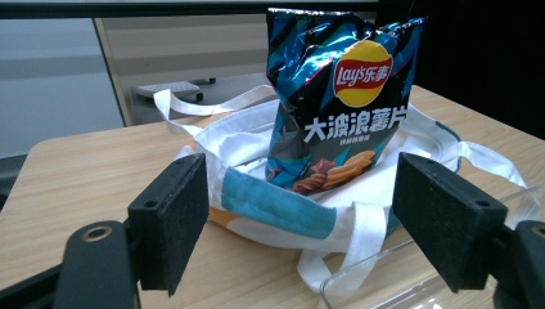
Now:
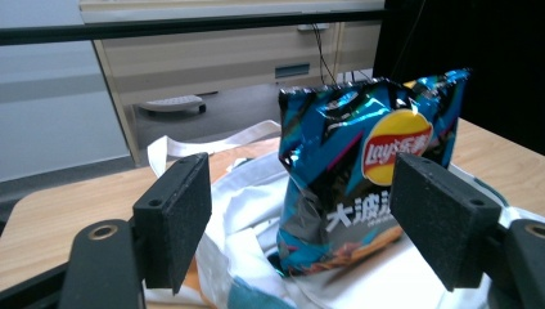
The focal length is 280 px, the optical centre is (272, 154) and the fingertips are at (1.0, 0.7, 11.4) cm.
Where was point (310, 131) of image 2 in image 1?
[292, 51]
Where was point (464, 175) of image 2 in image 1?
[427, 120]
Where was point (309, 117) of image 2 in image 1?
[291, 39]
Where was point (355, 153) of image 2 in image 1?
[328, 73]
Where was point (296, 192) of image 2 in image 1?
[281, 115]
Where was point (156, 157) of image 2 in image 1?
[162, 101]
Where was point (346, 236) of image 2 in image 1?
[321, 150]
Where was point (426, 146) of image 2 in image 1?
[387, 76]
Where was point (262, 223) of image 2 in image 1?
[254, 162]
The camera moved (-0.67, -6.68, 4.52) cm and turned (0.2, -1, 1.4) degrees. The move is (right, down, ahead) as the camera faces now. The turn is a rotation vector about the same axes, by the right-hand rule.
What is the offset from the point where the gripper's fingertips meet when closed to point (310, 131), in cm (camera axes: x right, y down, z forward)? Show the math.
Match in image 1: (292, 51)
Lens distortion: small
Without the rotation = (292, 51) rotated by (-0.2, 1, -1.4) degrees = (294, 51)
Parallax in y = 51 - 131 = -80 px
Pixels from centre = 51 - 154 = -103 px
Depth = (focal length * move down - pixels from centre * move ahead) / parallax = (280 * (-6.68) - (-103) * 4.52) / (-80) = (-1870.4 - (-465.56)) / (-80) = -1404.84 / (-80) = 17.6 cm
Right of the camera = (x - centre x) * depth / focal length = (310 - 272) * 17.6 / 280 = 2.4 cm
Down from the camera = (y - centre y) * depth / focal length = (131 - 154) * 17.6 / 280 = -1.4 cm
Offset = (right, down, depth) - fingertips = (2.4, -1.4, 17.6) - (1.0, 0.7, 11.4) = (1.4, -2.1, 6.2) cm
Between the fingers? no
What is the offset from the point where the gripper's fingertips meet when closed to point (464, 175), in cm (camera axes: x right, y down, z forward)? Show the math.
Match in image 1: (427, 120)
Lens distortion: small
Without the rotation = (427, 120) rotated by (-0.2, 1, -1.4) degrees = (432, 117)
Parallax in y = 117 - 175 = -58 px
Pixels from centre = 117 - 154 = -37 px
Depth = (focal length * move down - pixels from centre * move ahead) / parallax = (280 * (-6.68) - (-37) * 4.52) / (-58) = (-1870.4 - (-167.24)) / (-58) = -1703.16 / (-58) = 29.4 cm
Right of the camera ≈ 20.4 cm
Down from the camera ≈ 2.2 cm
Offset = (right, down, depth) - fingertips = (20.4, 2.2, 29.4) - (1.0, 0.7, 11.4) = (19.4, 1.5, 18.0) cm
Between the fingers? no
